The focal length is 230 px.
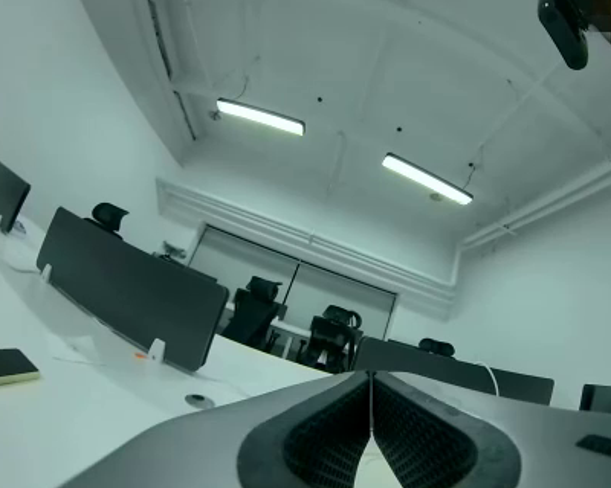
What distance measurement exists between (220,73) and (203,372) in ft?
11.857

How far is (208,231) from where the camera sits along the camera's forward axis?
13.062 feet

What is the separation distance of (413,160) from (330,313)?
7.428 ft

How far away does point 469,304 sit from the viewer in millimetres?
2829

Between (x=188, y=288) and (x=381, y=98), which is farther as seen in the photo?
(x=381, y=98)

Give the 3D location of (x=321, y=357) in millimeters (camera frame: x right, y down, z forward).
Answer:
(143, 1344, 2567)

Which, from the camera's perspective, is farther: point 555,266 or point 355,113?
point 355,113

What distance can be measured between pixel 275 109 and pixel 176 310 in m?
3.243

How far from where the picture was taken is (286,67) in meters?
2.483

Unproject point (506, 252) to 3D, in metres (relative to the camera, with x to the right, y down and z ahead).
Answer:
(2.764, 0.074, 2.439)

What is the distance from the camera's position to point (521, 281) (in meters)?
2.007

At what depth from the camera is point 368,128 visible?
273.6 centimetres

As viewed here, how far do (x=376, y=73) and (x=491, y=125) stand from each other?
1.350 metres

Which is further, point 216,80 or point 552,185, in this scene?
point 216,80

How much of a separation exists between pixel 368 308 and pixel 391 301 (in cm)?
41.9

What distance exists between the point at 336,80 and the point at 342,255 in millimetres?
2308

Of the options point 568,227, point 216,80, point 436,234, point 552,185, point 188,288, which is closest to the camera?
point 188,288

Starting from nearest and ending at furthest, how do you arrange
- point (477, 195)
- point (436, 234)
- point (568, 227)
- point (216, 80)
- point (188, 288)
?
point (188, 288), point (568, 227), point (477, 195), point (216, 80), point (436, 234)

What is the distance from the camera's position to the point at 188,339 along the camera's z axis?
0.573 metres

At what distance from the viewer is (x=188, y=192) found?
3502 mm

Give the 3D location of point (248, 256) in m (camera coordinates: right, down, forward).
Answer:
(-0.928, 0.203, 3.828)

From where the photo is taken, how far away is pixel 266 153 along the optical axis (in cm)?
395.2

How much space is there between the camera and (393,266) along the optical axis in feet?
10.491
